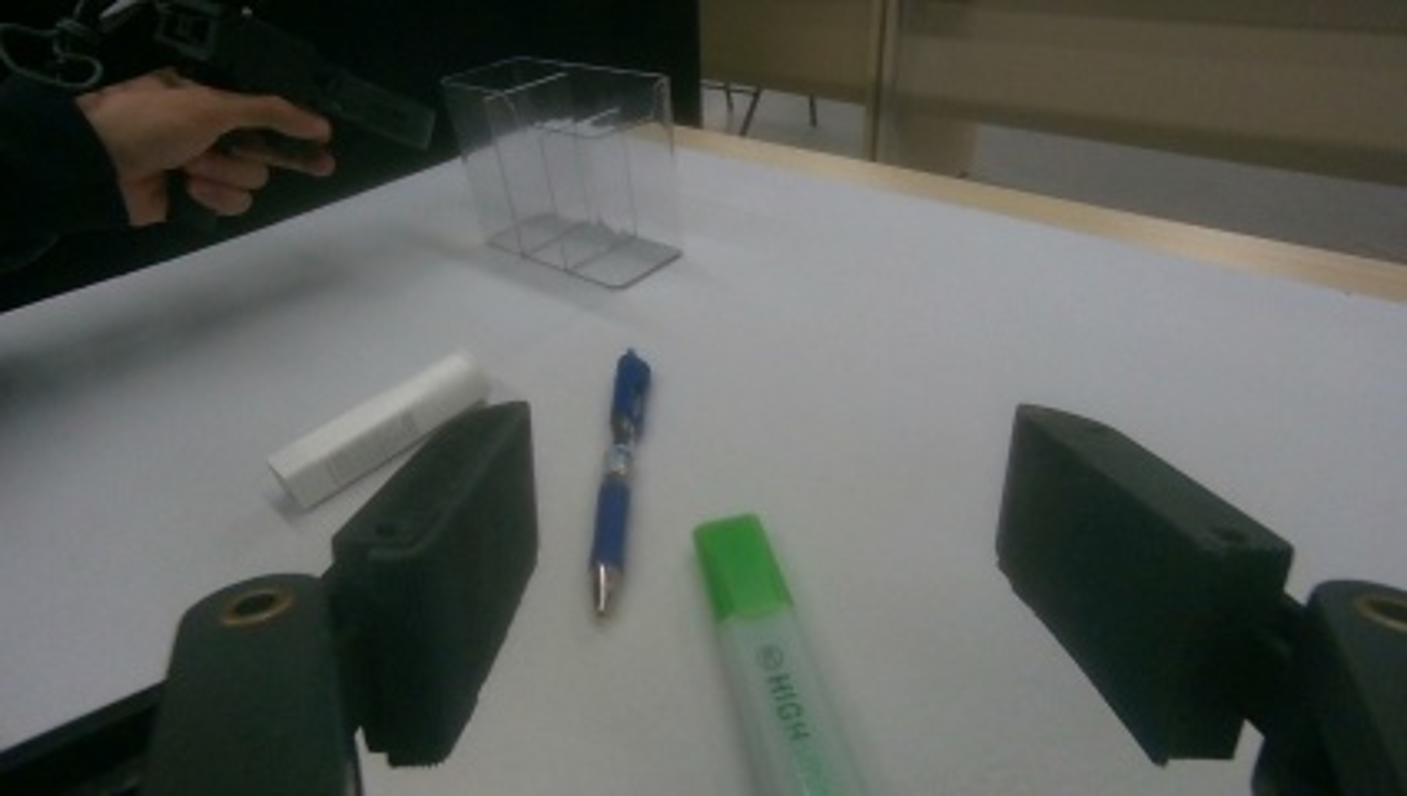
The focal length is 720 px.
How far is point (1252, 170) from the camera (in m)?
2.142
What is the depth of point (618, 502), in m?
0.257
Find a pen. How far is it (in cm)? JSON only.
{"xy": [615, 475], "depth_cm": 26.9}
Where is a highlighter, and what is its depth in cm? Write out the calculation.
Position in the image: (771, 655)
Edge pixels: (727, 682), (807, 650)
Size in the image = sqrt((807 - 727)^2 + (682 - 650)^2) = 86 px
Actual size: about 2.4 cm
Distance = focal length * actual size / size in the image = 720 * 2.4 / 86 = 20.1 cm
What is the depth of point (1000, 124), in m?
1.620
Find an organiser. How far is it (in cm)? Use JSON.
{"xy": [565, 164], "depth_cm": 38.6}
